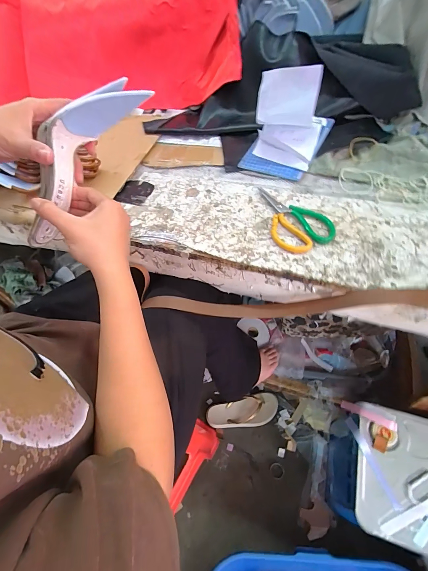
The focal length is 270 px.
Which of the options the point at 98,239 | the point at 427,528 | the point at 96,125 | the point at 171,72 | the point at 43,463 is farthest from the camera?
the point at 171,72

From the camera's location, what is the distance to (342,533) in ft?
2.648

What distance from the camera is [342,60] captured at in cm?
60.7

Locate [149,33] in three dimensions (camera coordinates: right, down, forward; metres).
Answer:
(-0.171, -0.673, 0.729)

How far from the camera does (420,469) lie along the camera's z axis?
0.608 meters

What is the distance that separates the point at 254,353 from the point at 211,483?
0.436 m

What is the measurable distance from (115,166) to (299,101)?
1.415ft

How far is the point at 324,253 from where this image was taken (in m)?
0.456

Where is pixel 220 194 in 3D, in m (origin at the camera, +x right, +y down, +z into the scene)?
(0.015, -0.194, 0.580)

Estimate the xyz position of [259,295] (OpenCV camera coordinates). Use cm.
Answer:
(8.8, 1.9, 52.9)

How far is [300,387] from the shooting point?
87.0cm

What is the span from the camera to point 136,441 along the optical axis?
0.264 metres

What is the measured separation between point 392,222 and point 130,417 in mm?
513

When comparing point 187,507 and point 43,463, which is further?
point 187,507

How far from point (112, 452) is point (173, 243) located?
0.339m

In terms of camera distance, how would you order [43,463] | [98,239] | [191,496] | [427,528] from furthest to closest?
[191,496] → [427,528] → [98,239] → [43,463]

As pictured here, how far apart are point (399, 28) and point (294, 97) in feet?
1.027

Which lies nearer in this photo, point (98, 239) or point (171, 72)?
point (98, 239)

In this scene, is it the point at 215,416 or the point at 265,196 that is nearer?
the point at 265,196

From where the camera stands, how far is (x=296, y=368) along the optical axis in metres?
0.872

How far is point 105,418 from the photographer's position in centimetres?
27.2

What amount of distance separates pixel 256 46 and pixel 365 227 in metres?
0.535

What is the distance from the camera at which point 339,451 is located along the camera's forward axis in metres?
0.884
